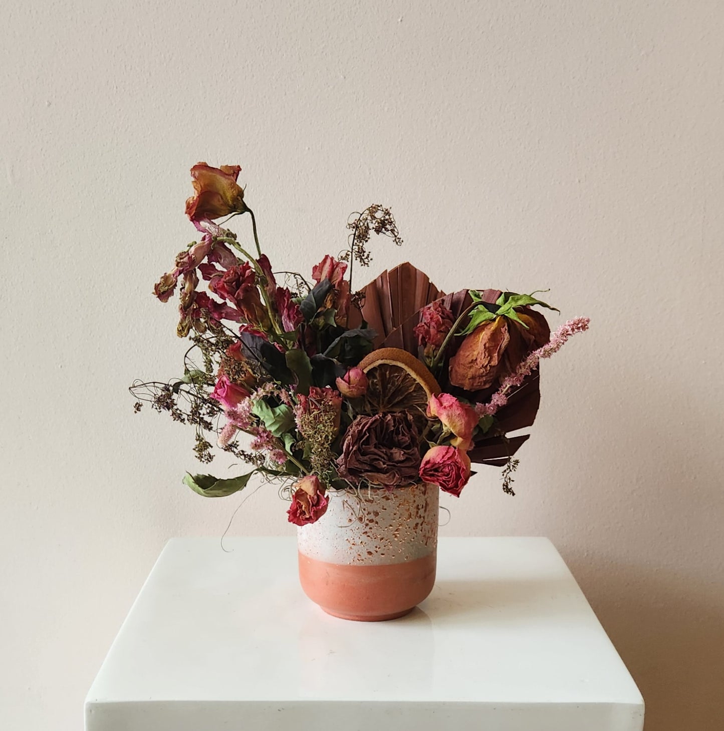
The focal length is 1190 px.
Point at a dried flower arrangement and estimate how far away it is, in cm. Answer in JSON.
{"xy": [343, 363], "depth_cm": 98.1}
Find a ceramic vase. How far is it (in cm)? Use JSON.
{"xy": [372, 552], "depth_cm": 99.9}
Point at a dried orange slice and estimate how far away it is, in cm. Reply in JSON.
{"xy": [397, 382], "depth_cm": 96.3}
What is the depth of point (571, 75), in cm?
120.5
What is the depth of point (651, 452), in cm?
125.3
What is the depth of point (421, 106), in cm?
121.5
